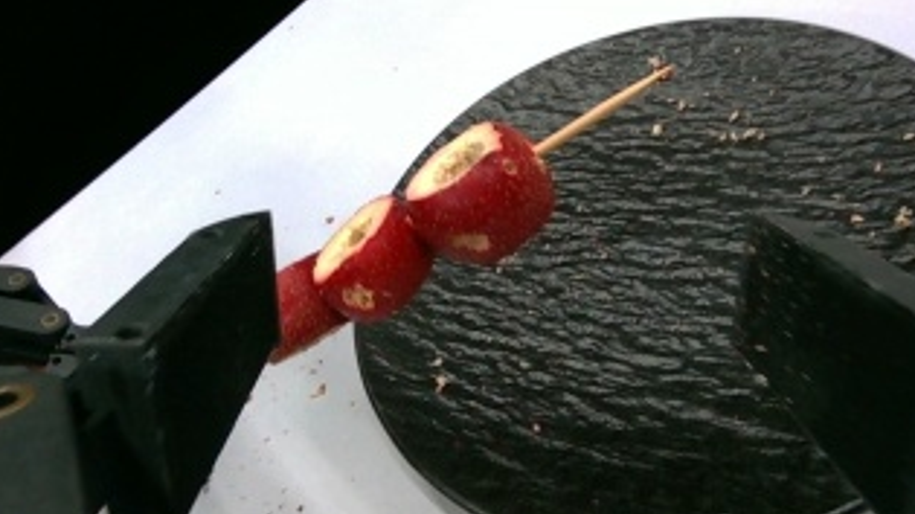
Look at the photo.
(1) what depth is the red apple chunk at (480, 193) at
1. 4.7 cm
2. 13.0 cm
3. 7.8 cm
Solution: 2
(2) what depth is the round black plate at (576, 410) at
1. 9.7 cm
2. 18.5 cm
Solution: 2
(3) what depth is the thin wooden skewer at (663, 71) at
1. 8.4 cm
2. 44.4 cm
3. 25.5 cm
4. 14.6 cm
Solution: 3
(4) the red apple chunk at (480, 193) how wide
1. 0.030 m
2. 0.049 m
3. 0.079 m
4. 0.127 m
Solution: 1
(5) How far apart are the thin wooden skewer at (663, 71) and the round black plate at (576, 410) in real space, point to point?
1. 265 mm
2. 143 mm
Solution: 2
